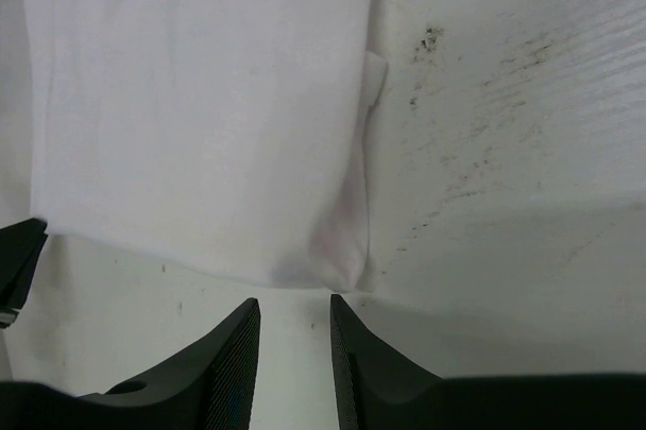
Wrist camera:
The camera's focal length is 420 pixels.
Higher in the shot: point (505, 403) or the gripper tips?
the gripper tips
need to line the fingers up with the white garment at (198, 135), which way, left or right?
left
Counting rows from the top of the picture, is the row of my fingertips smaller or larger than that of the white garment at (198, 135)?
larger
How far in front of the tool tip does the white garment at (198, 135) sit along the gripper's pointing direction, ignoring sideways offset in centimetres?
10.2
